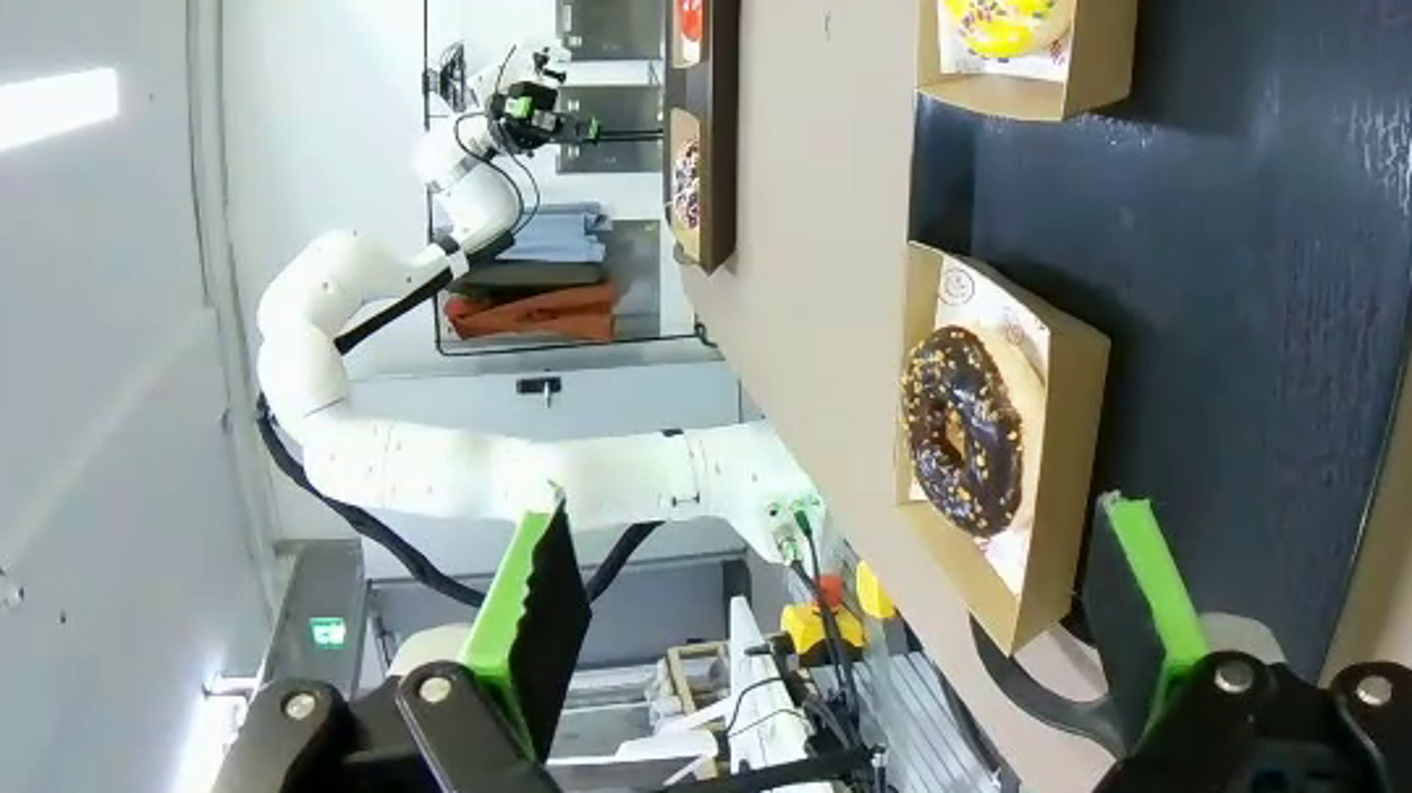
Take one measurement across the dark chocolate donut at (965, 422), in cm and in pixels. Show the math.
Real size ≈ 9.0 cm
Edge pixels: (954, 327), (973, 535)
Apparent size = √((973 - 954)² + (535 - 327)²) = 209 px
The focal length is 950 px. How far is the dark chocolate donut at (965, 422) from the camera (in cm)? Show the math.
Distance from the camera = focal length · real size / apparent size = 950 · 9.0 / 209 = 40.9 cm
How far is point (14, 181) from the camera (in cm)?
202.5
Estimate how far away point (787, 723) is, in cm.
118.6
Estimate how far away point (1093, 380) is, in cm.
33.4
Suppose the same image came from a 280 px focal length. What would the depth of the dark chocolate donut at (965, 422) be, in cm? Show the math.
Distance from the camera = focal length · real size / apparent size = 280 · 9.0 / 209 = 12.1 cm
